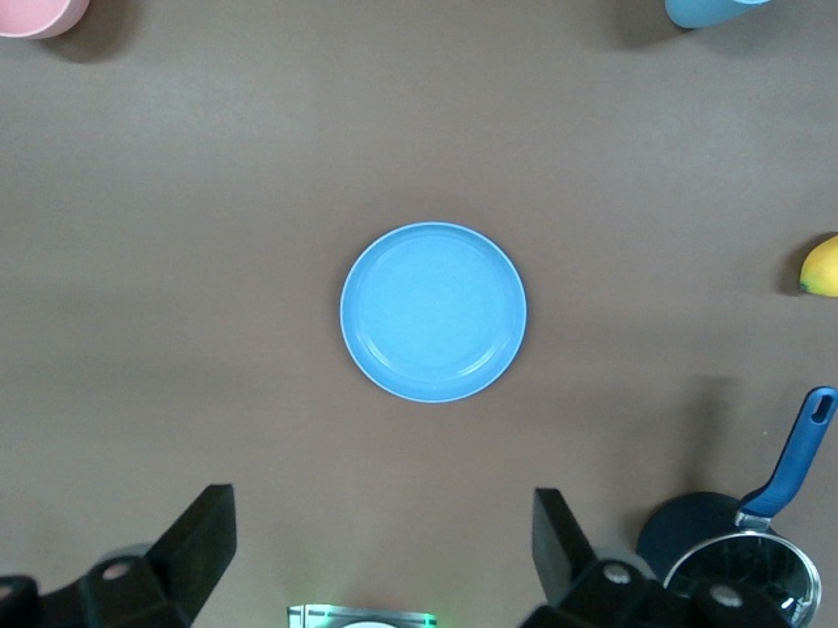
Compared with the jaws, is the blue plate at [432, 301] on the left or the right? right
Gripper-frame vertical error to the blue plate? Give it in centimetres. Round it. up: 3 centimeters
Estimate how much forward motion is left before the fingertips draw even with the blue plate. Give it in centimetres. Round it. 40 centimeters
